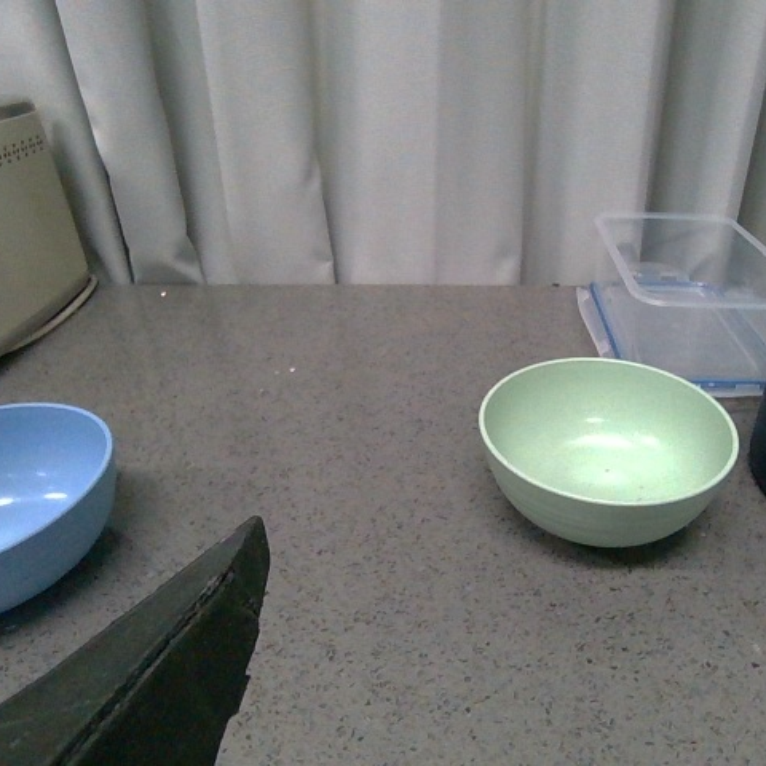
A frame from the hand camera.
end effector to the blue bowl at (32, 463) axial (centimetres)	22
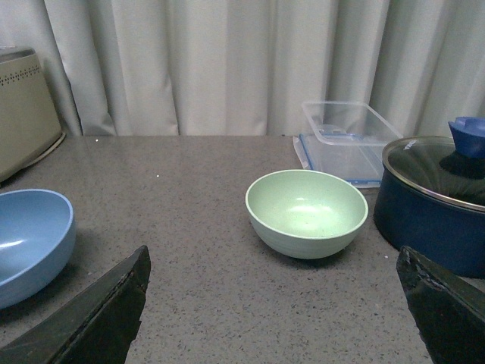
end effector to the blue bowl at (38, 231) axial (centimetres)	21
